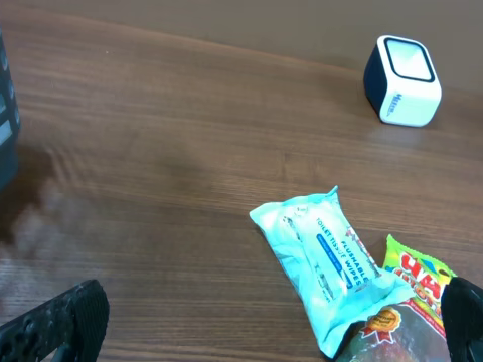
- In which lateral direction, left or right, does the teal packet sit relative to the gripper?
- Right
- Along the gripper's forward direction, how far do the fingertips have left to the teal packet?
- 9.5cm
